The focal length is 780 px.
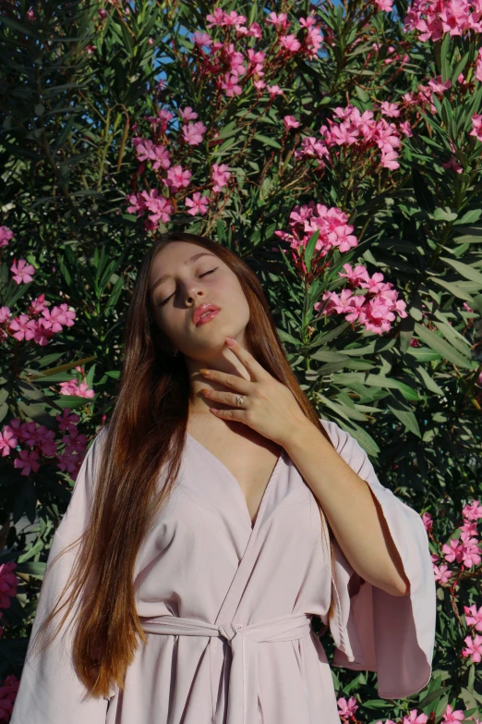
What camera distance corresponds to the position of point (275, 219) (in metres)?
2.17

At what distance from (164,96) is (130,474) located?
5.35ft

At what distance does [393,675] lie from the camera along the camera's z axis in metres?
1.33

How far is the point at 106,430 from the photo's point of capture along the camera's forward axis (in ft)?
4.50

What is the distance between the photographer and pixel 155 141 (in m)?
2.17

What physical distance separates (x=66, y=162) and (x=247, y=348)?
93cm

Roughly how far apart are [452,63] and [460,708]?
5.86ft

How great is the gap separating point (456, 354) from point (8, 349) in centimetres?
107

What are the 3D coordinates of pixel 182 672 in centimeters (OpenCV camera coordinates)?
(-9, 47, 118)

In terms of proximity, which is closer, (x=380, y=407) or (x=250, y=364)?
(x=250, y=364)

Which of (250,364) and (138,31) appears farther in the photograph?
(138,31)

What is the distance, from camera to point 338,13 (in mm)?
2324

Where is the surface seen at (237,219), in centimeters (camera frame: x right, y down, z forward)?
(-1, -42, 229)

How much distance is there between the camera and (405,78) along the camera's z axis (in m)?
2.60

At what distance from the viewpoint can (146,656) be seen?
1229 millimetres

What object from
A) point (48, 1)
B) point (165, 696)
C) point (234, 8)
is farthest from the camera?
point (234, 8)

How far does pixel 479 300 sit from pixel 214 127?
907mm

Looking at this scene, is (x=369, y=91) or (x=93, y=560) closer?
(x=93, y=560)

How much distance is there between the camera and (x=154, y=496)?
1225 mm

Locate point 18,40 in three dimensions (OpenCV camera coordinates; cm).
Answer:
(-58, -83, 203)

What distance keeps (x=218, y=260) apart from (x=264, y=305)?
127 mm

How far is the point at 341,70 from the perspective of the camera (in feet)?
7.73

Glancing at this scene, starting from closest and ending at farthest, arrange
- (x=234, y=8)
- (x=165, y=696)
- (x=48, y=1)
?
1. (x=165, y=696)
2. (x=48, y=1)
3. (x=234, y=8)
